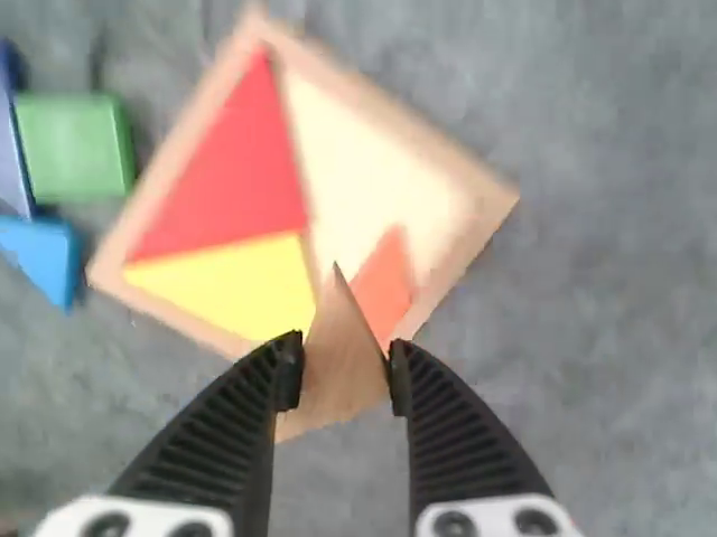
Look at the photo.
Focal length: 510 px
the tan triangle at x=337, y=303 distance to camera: 12.1 centimeters.
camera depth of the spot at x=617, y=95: 19.7 centimeters.
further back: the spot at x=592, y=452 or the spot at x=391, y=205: The spot at x=592, y=452.
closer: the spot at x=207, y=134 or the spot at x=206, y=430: The spot at x=206, y=430.
